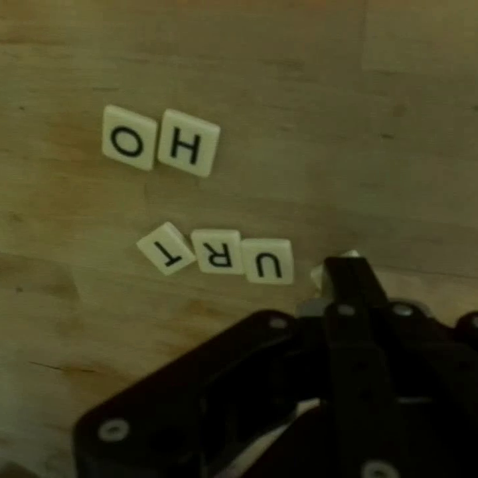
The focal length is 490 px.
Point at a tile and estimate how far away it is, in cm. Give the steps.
Position in the image: (188, 133)
Endpoints: (160, 134), (215, 152)
Size in pixels = √((215 − 160)² + (152 − 134)²) = 58 px
Actual size ≈ 1.9 cm
Depth = focal length × actual size / size in pixels = 490 × 1.9 / 58 = 16.1 cm
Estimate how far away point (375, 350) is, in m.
0.102
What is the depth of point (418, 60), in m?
0.131
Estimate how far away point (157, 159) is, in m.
0.171
